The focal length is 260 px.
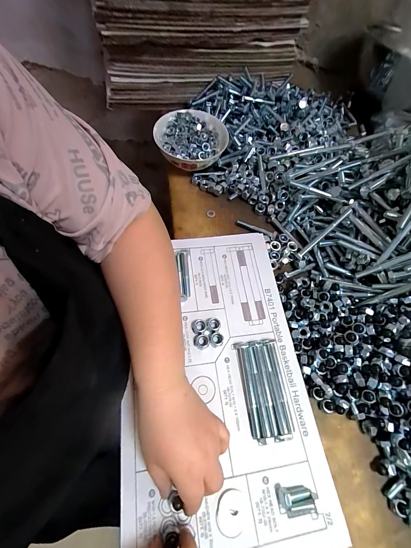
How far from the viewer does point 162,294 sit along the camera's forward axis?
253 millimetres

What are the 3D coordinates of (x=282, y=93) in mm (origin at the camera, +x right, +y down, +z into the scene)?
(159, -370, 530)

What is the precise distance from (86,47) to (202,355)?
0.805m

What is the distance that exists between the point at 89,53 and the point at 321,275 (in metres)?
0.784

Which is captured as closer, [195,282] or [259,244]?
[195,282]

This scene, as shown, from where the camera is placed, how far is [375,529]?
282 millimetres

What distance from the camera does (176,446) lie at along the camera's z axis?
21.9 centimetres

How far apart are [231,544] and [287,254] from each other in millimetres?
357

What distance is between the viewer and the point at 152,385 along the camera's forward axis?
23.3 cm

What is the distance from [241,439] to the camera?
29.5cm

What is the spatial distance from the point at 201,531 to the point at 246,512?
0.156ft

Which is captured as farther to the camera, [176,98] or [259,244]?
[176,98]

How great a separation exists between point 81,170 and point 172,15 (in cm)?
41.3

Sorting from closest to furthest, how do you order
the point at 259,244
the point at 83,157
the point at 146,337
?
the point at 83,157
the point at 146,337
the point at 259,244

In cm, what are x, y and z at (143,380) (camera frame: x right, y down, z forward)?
(-5.6, 9.7, 23.6)

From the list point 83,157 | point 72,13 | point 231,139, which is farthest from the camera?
point 72,13

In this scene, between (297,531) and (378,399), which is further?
(378,399)

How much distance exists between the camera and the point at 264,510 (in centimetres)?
26.8

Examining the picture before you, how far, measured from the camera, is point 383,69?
60.8 cm

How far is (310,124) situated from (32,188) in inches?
20.26

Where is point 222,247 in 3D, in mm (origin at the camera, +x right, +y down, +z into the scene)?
(27, -41, 404)

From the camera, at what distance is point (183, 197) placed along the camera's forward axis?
458mm

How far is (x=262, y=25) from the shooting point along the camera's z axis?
1.575 feet
